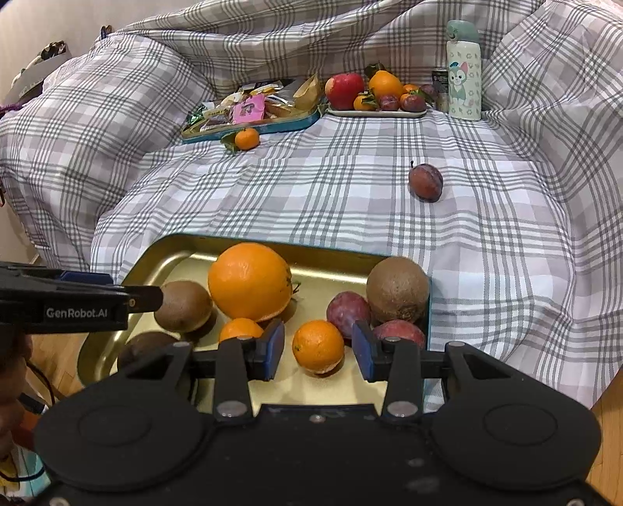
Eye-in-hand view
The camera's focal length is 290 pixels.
Query: Is the separation between the grey plaid cloth at (319, 187) and the camera under 25 centimetres? If it isn't there, say "unknown".
Result: No
Query: Depth of the leaf at (229, 141) from the viewer? [centimeters] No need to be exact. Say it as you would aloud. If it isn't there, say "unknown".
Result: Forty-eight centimetres
Query: Please verify whether the lens is less than 30 centimetres from the spot at (303, 150).
Result: No
Query: Can you tell if the spot at (83, 288) is closer to the camera than the small orange mandarin at (318, 345)? If it isn't there, say "unknown".
Result: Yes
